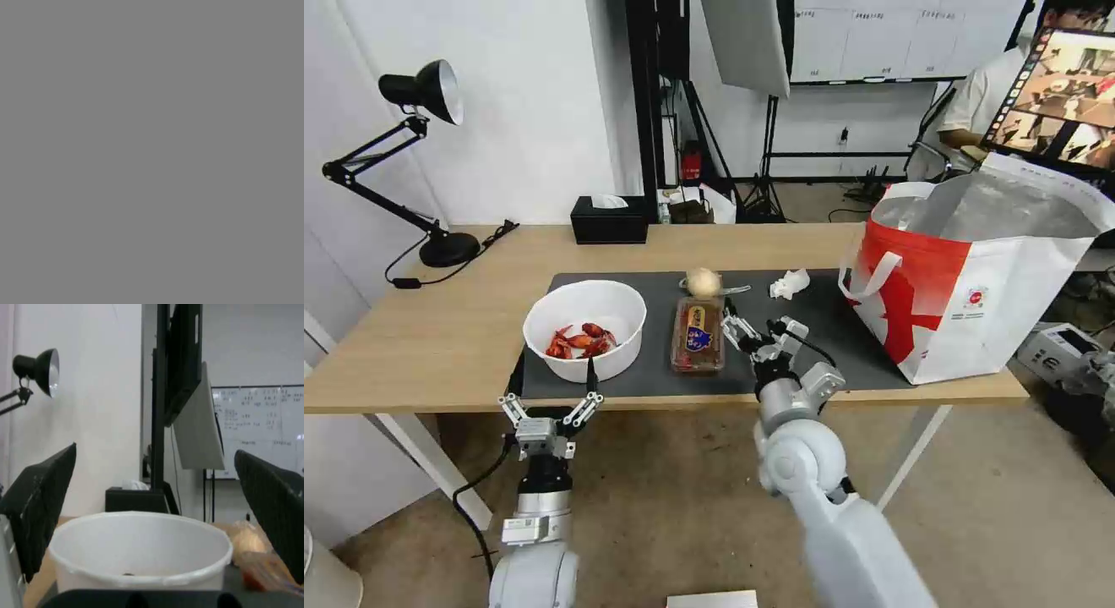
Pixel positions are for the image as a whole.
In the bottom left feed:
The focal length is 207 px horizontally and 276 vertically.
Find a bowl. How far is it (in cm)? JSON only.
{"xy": [139, 549], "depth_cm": 36.5}
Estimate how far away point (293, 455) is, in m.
2.719
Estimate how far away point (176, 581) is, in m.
0.170
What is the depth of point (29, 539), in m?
0.082
